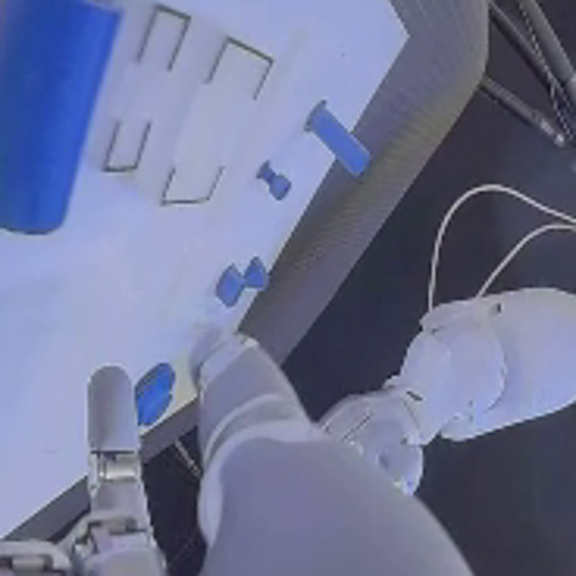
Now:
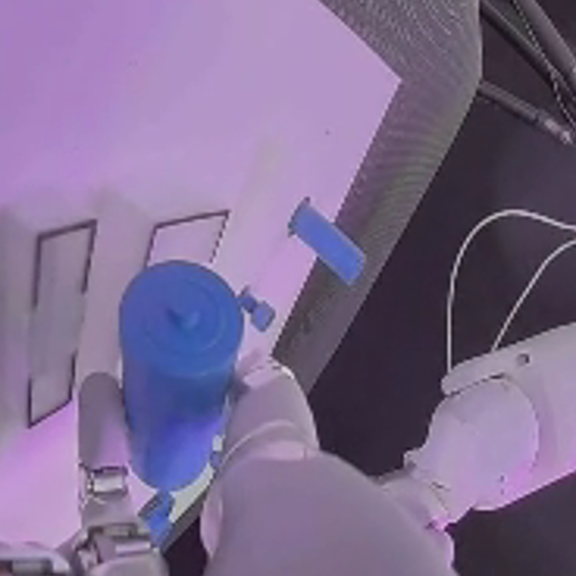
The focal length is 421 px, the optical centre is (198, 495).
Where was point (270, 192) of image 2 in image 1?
[297, 77]
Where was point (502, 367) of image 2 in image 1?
[477, 313]
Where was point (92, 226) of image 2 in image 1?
[186, 20]
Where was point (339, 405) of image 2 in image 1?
[324, 357]
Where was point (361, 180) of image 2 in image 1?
[367, 115]
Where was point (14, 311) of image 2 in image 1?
[119, 66]
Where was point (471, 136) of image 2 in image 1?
[470, 120]
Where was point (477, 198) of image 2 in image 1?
[471, 178]
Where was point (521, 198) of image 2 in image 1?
[512, 184]
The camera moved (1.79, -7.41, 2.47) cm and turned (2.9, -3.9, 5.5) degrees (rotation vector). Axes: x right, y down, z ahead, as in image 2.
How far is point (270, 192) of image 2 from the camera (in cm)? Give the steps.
Same point in image 1: (297, 77)
Lens distortion: too large to triangulate
Depth: about 18.4 cm
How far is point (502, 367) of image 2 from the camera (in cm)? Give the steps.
Same point in image 1: (477, 313)
Lens distortion: too large to triangulate
Depth: about 32.1 cm
